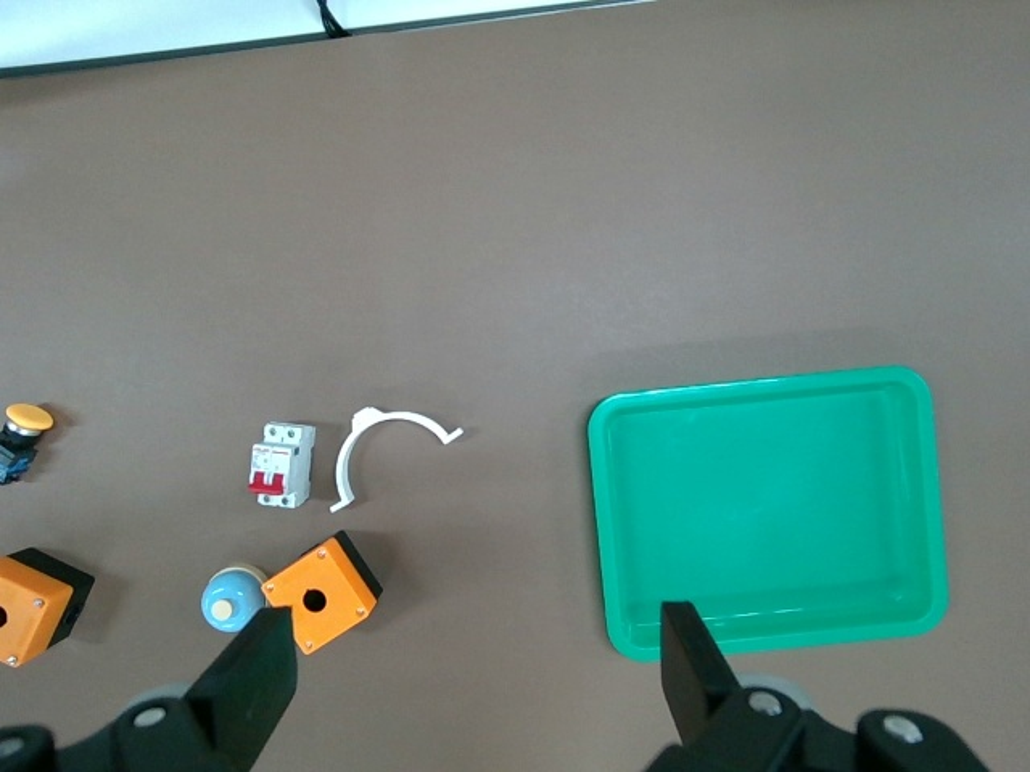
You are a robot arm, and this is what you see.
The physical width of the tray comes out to 13.1 in.
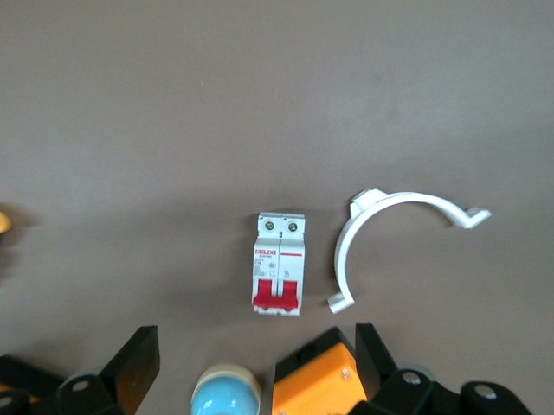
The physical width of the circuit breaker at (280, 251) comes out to 1.3 in.
